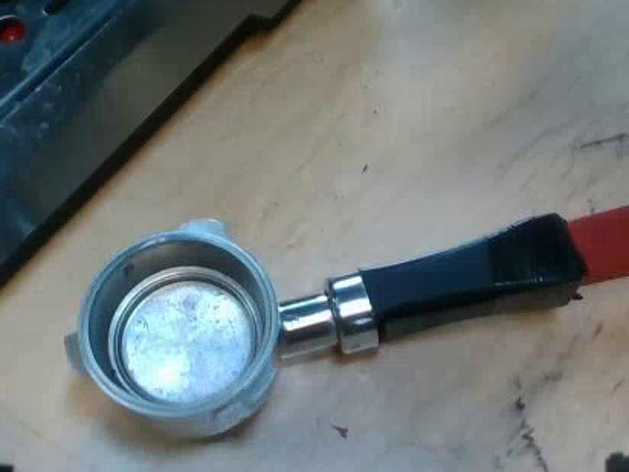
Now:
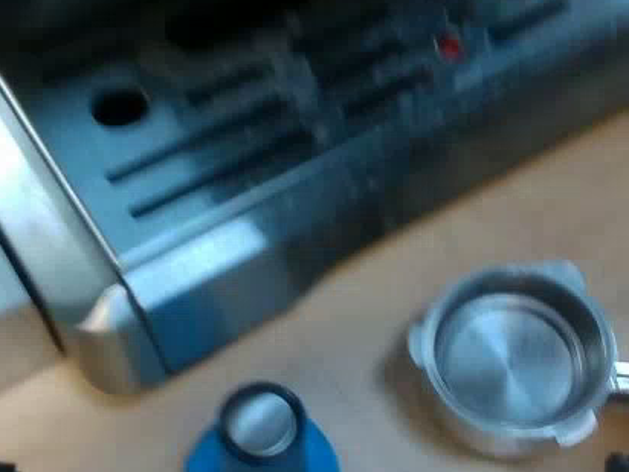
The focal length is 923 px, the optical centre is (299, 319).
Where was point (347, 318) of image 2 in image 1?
[15, 351]
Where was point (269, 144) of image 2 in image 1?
out of view
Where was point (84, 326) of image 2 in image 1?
out of view
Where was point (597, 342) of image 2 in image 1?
[257, 288]
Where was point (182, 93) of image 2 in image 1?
out of view
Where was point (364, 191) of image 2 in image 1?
out of view
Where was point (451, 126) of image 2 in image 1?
[37, 114]
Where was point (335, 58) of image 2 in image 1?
out of view
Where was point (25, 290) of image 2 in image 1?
out of view
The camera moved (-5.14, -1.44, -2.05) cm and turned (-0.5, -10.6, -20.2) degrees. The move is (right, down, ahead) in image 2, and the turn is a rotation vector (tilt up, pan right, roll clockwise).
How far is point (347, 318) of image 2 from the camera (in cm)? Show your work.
Match in image 1: (15, 351)
Lens distortion: small
Corrected for the turn = (15, 351) rotated by (0.5, 10.6, 20.2) degrees = (198, 275)
Disparity in x = 198 - 347 = -149 px
Pixels from centre = 198 - 299 = -101 px
Depth = (focal length * move right - pixels from centre * move ahead) / disparity = (923 * (-5.14) - (-101) * (-2.05)) / (-149) = (-4744.22 - 207.05) / (-149) = -4951.27 / (-149) = 33.2 cm
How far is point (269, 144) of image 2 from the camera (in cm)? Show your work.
Match in image 1: out of view, so can't triangulate
Estimated depth ≈ 30.1 cm
